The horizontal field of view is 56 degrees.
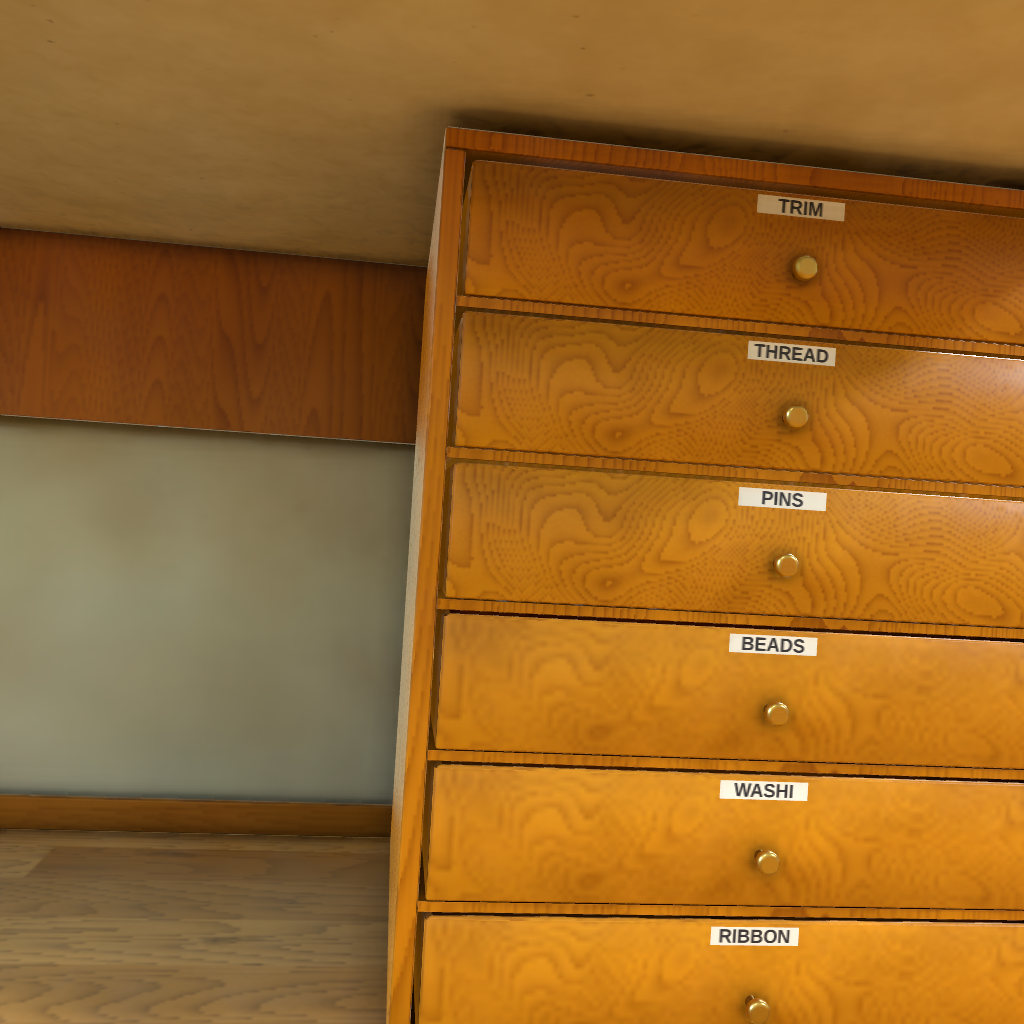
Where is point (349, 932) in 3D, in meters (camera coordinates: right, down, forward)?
(-0.160, 0.414, 0.947)

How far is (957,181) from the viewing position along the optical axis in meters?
0.803

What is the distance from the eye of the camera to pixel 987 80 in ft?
2.049

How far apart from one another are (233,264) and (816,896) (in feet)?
3.063

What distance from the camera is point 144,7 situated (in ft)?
1.967

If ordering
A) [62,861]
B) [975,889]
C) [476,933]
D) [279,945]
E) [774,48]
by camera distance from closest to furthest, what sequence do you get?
[774,48] < [476,933] < [975,889] < [279,945] < [62,861]

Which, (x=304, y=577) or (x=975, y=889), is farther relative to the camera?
(x=304, y=577)

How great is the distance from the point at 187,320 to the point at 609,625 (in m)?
0.717

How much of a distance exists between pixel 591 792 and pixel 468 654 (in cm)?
14.0

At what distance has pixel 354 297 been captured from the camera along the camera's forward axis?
1190 millimetres

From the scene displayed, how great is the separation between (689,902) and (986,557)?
35.5 cm

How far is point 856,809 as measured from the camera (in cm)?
74.8

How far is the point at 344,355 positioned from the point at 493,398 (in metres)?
0.526

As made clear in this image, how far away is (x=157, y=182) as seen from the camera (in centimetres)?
93.9

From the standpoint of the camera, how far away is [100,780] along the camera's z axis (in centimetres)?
118.7

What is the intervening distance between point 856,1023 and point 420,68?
78.1cm

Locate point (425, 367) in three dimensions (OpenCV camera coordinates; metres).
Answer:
(-0.080, -0.133, 0.888)

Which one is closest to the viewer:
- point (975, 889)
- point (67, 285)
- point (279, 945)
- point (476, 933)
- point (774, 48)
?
point (774, 48)

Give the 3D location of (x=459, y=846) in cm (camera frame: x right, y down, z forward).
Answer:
(-3.9, 24.7, 71.1)

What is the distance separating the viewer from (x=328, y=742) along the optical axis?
4.000 feet

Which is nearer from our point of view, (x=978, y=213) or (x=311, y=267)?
(x=978, y=213)

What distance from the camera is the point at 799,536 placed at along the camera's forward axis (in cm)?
74.0
